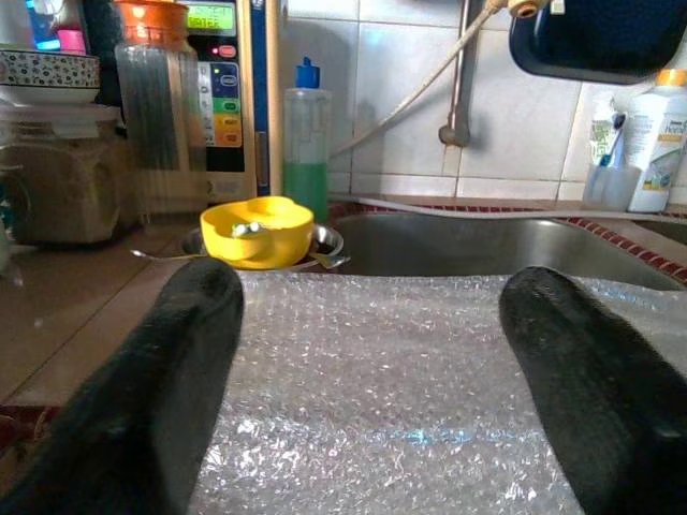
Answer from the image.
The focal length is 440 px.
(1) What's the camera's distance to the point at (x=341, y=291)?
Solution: 36 cm.
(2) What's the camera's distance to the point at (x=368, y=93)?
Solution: 71 cm.
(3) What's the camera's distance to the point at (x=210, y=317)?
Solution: 8 cm.
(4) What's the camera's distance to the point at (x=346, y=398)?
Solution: 25 cm.
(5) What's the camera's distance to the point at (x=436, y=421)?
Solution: 24 cm.
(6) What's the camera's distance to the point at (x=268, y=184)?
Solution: 58 cm.
